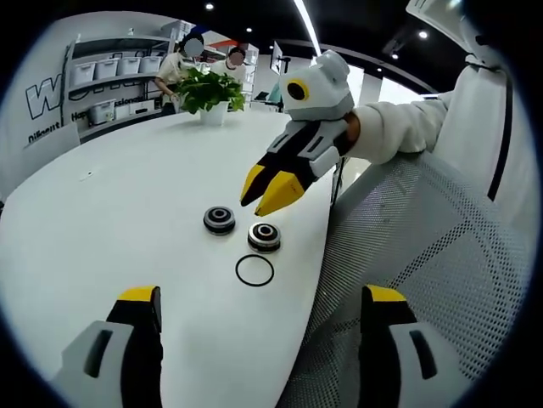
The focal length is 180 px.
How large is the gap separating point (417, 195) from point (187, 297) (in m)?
0.293

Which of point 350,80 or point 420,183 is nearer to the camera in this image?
point 420,183

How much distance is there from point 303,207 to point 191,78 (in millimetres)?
858

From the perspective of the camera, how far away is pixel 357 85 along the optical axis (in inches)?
162.94

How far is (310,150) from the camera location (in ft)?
0.541

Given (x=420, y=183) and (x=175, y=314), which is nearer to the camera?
(x=175, y=314)

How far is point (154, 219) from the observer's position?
0.758 ft

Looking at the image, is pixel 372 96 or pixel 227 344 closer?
pixel 227 344

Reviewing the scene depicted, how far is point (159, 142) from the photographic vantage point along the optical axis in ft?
1.727

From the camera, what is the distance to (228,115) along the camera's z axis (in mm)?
1148

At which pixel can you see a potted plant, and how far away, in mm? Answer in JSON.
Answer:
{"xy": [208, 89], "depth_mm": 671}

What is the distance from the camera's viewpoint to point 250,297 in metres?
0.167

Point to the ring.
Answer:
(255,270)

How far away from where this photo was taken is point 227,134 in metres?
0.662

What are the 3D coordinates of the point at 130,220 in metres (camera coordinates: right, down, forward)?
(-0.214, 0.020, 0.217)

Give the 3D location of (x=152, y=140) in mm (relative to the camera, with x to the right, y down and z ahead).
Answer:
(-439, -252, 542)

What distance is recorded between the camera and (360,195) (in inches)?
11.72

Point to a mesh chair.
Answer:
(407, 239)

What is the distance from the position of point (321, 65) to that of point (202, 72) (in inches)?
33.88

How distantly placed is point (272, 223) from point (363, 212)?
15.0cm
